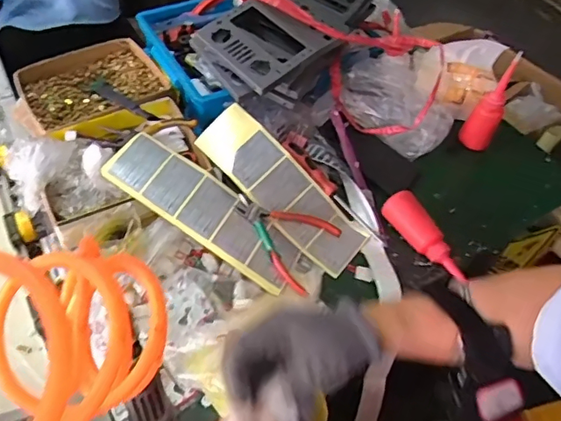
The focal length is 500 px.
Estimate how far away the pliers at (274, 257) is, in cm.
67.9
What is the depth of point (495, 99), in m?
0.755
